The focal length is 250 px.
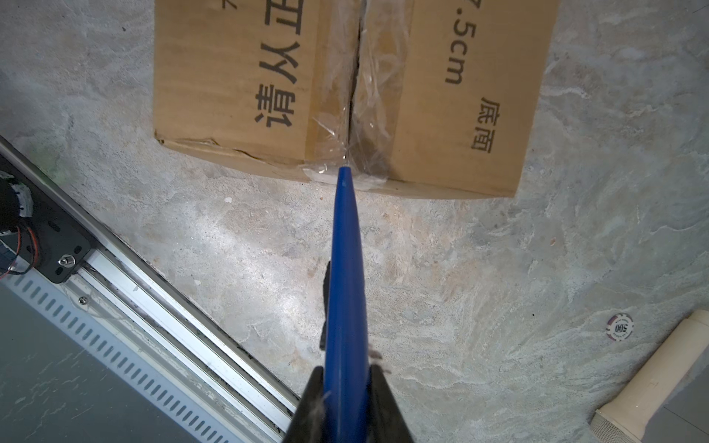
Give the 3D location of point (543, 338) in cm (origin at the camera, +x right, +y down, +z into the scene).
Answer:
(30.3, 13.8, 37.0)

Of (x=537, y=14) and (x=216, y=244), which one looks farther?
(x=216, y=244)

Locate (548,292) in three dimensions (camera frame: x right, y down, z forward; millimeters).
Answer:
(302, 72, 360)

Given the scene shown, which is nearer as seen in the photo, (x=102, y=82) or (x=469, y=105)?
(x=469, y=105)

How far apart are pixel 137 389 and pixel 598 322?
669 mm

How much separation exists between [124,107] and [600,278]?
2.192 feet

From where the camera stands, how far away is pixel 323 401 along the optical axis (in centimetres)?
7.0

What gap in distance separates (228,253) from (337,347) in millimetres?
288

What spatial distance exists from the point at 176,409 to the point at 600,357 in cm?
63.1

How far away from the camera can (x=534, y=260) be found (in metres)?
0.352

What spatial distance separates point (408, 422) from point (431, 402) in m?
0.046

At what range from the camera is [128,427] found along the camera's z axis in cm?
34.4

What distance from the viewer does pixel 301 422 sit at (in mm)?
63

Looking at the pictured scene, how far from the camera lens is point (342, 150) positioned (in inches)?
5.33

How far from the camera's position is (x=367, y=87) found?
0.131 m

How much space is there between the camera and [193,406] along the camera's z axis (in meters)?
0.347

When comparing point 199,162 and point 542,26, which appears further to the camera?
point 199,162

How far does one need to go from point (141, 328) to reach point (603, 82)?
67.3 centimetres

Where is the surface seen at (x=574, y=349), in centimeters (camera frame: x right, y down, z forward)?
(35.5, 15.5, 37.6)

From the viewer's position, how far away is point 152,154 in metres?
0.303

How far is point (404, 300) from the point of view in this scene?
34.9cm
